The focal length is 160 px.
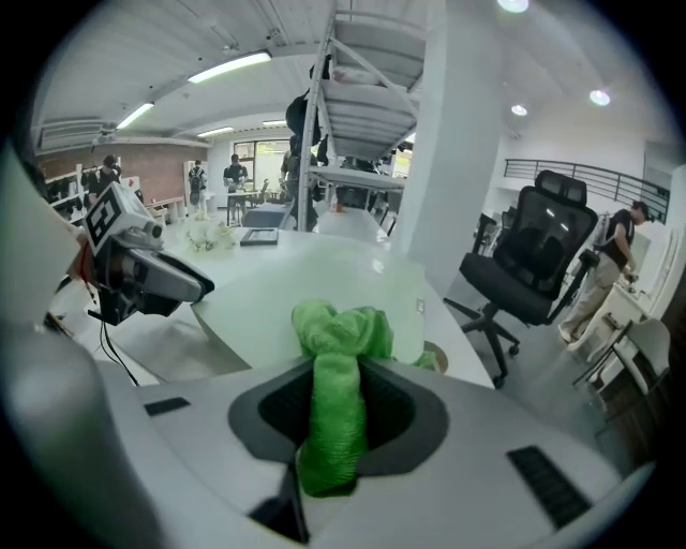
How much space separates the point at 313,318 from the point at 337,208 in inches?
75.35

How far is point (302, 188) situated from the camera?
2.124ft

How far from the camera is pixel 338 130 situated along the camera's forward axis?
1.050m

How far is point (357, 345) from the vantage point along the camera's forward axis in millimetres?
98

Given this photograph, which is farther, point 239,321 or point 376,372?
point 239,321

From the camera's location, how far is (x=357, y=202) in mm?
2671

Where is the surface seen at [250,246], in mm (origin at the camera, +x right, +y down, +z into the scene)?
(-289, -88, 445)

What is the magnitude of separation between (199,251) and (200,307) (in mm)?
363

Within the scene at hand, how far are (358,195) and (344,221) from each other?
1.445 m

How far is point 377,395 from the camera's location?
7.8 centimetres

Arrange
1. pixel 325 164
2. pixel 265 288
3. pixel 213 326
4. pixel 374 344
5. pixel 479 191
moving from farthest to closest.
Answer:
pixel 325 164
pixel 479 191
pixel 265 288
pixel 213 326
pixel 374 344

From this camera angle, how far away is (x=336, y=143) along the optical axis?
1.385 metres

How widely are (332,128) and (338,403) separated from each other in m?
1.559

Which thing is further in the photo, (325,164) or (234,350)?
(325,164)

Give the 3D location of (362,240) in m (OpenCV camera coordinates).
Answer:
(0.118, -0.229, 1.057)

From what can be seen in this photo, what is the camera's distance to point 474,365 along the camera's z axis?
0.195 meters

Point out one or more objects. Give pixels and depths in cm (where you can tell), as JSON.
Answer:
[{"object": "cloth", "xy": [337, 332], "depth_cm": 9.9}, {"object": "board", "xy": [312, 280]}]

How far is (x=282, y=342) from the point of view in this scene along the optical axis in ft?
0.427
